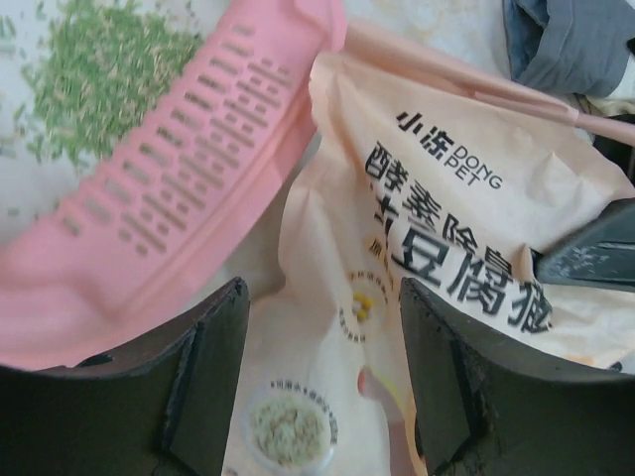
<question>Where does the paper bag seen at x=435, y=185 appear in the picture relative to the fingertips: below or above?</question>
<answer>above</answer>
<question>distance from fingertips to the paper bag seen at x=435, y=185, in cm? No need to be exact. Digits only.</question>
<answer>8</answer>
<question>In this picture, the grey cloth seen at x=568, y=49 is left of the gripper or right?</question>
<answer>right</answer>
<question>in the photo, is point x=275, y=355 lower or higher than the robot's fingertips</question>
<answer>lower</answer>
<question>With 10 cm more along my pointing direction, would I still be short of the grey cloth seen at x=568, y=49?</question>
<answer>yes</answer>
